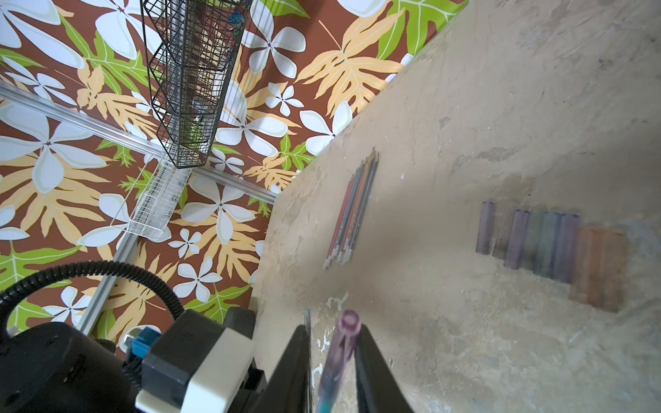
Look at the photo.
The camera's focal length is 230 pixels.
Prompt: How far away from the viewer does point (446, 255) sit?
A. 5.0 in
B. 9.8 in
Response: B

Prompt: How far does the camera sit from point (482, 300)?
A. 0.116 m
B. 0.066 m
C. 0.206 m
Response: C

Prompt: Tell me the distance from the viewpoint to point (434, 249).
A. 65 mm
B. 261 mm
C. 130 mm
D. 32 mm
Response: B

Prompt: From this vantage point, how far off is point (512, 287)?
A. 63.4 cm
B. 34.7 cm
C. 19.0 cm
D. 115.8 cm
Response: C

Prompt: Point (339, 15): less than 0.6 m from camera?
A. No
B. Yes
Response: B

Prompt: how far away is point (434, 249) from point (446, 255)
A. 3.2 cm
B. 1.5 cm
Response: B

